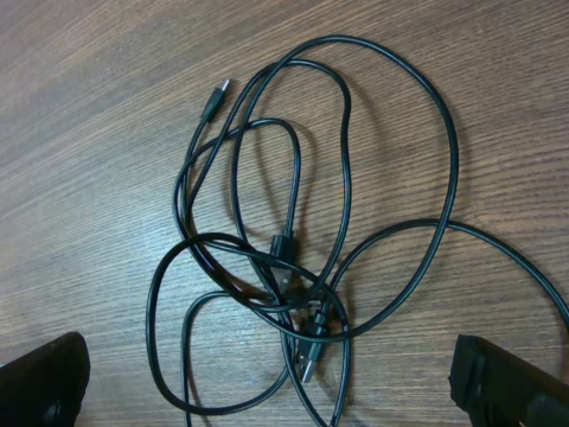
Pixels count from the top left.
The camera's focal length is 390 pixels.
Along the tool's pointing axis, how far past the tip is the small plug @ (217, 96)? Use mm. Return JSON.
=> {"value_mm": 168}
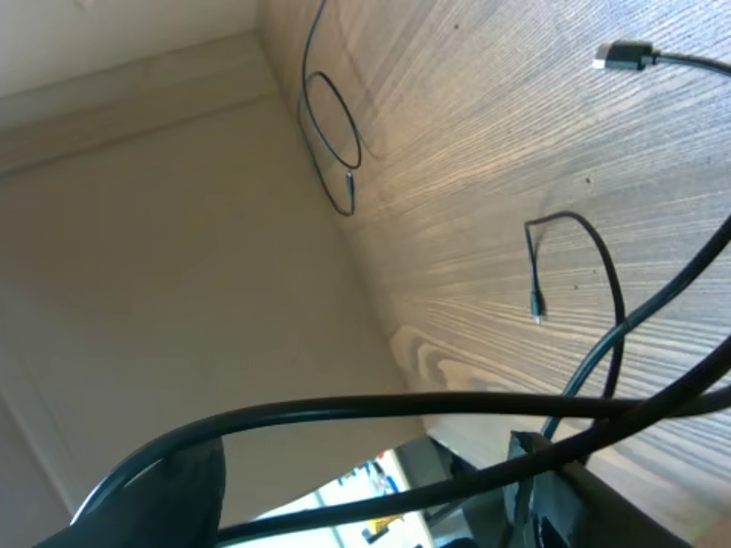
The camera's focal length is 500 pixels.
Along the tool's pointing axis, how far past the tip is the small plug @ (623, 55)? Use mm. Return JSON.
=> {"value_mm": 209}
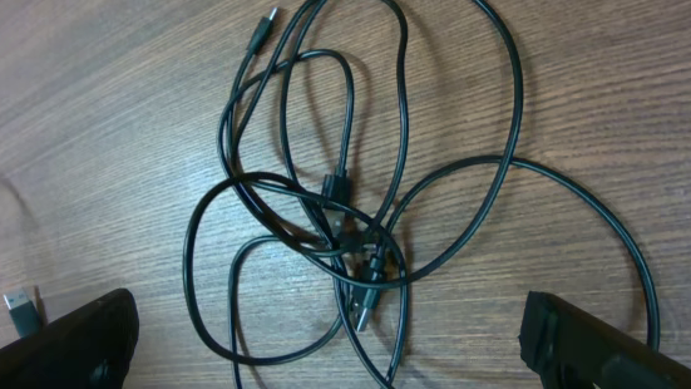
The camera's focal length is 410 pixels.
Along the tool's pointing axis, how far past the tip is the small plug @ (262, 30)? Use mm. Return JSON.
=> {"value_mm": 165}
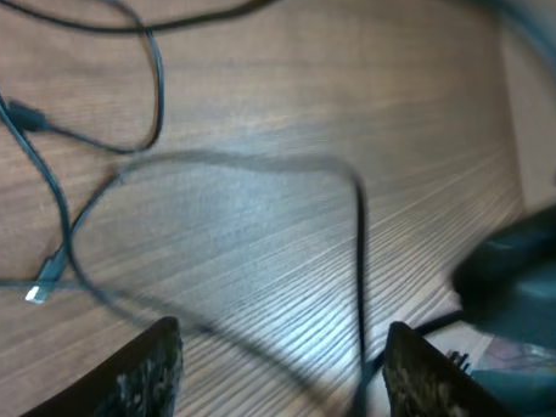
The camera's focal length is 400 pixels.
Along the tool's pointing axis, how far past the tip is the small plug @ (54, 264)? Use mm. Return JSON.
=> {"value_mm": 104}
